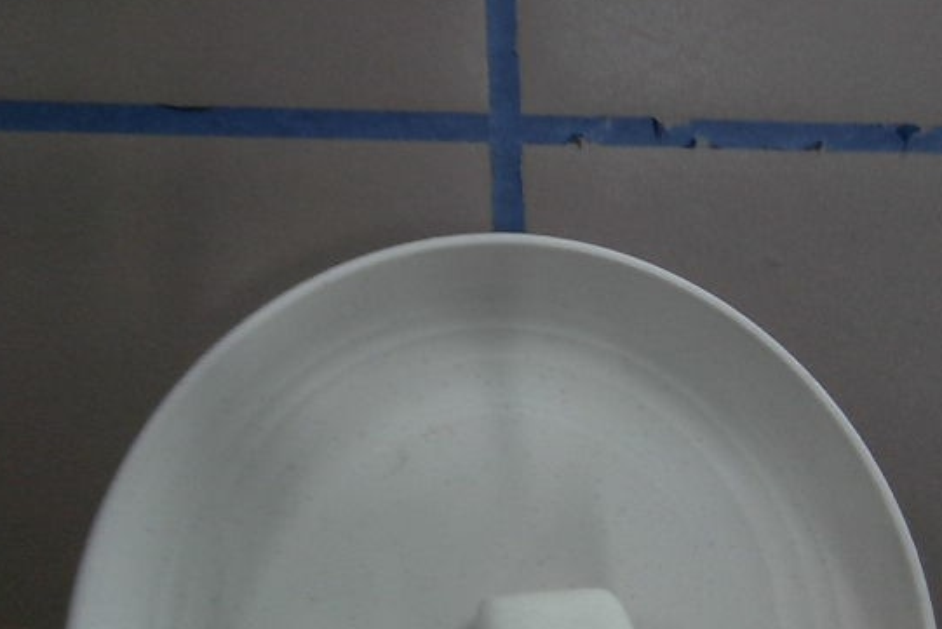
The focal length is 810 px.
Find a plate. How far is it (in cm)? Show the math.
Location: (359, 469)
Endpoints: (119, 473), (880, 473)
Apparent size = 880 - 119 = 761 px
Actual size ≈ 18.7 cm
Depth = focal length * actual size / apparent size = 810 * 18.7 / 761 = 19.9 cm
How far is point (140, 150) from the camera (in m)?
0.242
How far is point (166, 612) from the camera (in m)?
0.199
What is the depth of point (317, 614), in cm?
20.6
